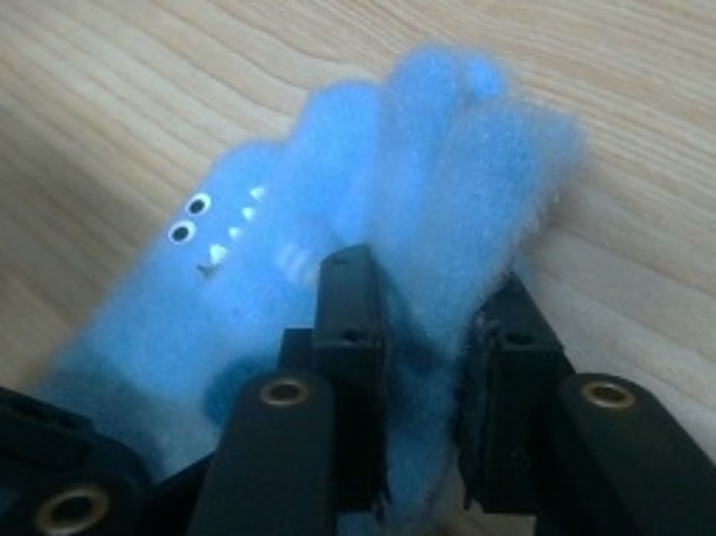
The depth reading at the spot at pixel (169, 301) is 0.102 m.
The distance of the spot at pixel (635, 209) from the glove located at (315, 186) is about 0.065 m.
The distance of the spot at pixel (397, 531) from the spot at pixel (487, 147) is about 0.056 m.
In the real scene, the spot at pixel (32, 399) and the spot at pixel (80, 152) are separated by 0.092 m, point to point.
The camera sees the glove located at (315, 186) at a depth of 0.103 m.
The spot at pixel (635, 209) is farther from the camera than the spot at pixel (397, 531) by 0.034 m.
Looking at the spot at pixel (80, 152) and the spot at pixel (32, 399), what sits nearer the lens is the spot at pixel (32, 399).
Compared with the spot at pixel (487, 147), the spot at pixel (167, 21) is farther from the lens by 0.096 m.
